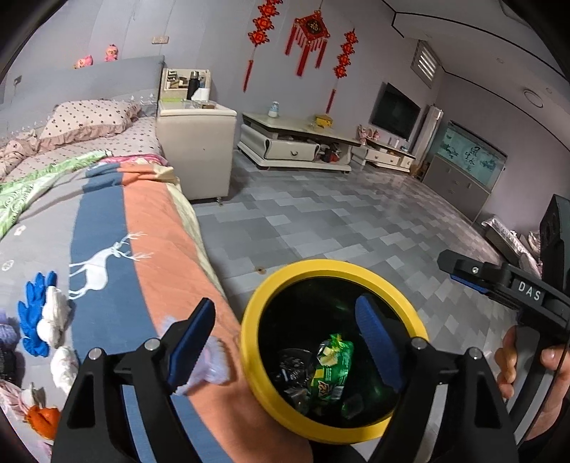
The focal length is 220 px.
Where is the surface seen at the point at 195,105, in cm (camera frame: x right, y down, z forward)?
(-56.9, -87.5, 111.0)

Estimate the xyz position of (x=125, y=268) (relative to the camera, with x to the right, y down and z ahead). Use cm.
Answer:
(-23.7, 3.8, 26.1)

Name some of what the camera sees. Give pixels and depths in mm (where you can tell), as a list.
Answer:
- bed (107,228): 308 mm
- cream nightstand (196,142): 1045 mm
- blue glove (34,313)

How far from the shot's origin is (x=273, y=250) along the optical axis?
116.8cm

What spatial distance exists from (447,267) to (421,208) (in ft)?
9.757

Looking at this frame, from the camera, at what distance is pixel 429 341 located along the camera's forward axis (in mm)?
908

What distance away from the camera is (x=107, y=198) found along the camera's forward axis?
0.369 metres

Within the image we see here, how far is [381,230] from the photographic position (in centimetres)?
166.9

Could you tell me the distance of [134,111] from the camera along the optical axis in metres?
1.113

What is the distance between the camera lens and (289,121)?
7.014ft

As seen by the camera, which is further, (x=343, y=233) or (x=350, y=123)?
(x=350, y=123)

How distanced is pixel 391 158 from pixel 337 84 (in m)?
1.843

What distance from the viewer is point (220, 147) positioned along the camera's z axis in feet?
3.752

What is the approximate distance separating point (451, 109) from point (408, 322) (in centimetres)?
544.5

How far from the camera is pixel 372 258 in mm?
1338

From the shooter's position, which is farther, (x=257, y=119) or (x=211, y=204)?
(x=257, y=119)

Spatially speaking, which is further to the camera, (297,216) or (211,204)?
(297,216)

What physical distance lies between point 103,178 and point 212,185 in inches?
34.94
